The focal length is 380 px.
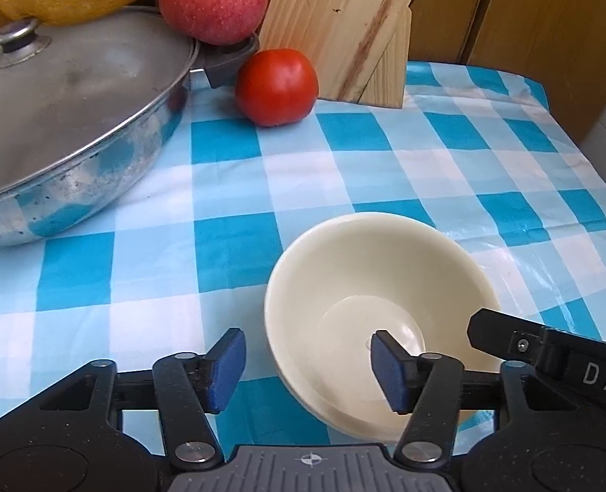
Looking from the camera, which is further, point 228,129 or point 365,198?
point 228,129

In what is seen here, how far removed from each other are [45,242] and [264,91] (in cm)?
20.0

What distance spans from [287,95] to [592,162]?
0.667 metres

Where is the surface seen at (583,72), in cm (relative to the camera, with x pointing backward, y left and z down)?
(-45.4, -45.1, -28.4)

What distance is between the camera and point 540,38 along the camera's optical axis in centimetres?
40.0

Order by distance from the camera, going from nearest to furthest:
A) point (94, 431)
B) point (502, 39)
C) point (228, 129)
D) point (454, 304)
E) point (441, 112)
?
point (94, 431)
point (454, 304)
point (228, 129)
point (441, 112)
point (502, 39)

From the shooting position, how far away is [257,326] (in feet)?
0.699

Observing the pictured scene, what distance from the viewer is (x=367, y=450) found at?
0.062 m

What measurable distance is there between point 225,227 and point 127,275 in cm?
7.1

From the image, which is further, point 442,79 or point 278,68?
point 442,79

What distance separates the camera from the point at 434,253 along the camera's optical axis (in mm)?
163

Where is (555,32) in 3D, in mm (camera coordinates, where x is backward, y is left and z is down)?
(-389, -350, -300)

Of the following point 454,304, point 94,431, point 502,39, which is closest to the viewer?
point 94,431

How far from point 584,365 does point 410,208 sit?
210 mm

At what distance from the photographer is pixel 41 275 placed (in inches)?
8.42

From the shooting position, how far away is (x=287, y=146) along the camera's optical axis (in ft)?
0.998

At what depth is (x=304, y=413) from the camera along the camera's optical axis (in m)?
0.186

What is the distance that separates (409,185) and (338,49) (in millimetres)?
139

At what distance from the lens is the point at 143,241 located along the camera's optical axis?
238mm

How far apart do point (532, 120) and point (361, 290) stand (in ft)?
1.249

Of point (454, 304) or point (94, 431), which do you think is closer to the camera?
point (94, 431)

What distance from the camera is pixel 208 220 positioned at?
253 mm

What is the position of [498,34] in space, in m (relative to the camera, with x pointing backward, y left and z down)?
(-0.396, -0.251, -0.274)
